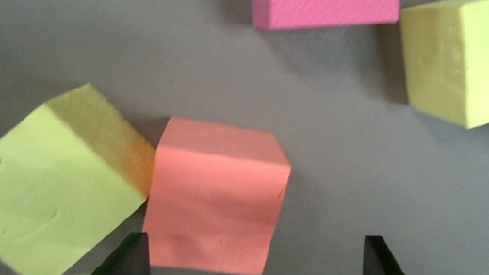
Operator: Scanning the photo from the right edge inward, does the pink block seen at (219, 183) show up earlier than the matte foam yellow cube seen at (487, 55)?
A) yes
B) no
Robot: B
Operator: With y growing downward, would a filter keeping objects whose y is greater than the y of the pink block seen at (219, 183) keep the matte foam yellow cube seen at (487, 55)?
A) no
B) yes
Robot: A
Operator: Seen from the camera, which direction should I sweep my arm to get from the matte foam yellow cube seen at (487, 55) over to the yellow block seen at (66, 175): left or right?
A) left
B) right
Robot: A
Operator: Reading the objects left to right like words in a sentence, does the yellow block seen at (66, 175) come before or after the pink block seen at (219, 183)?
A) after
B) before
Robot: B
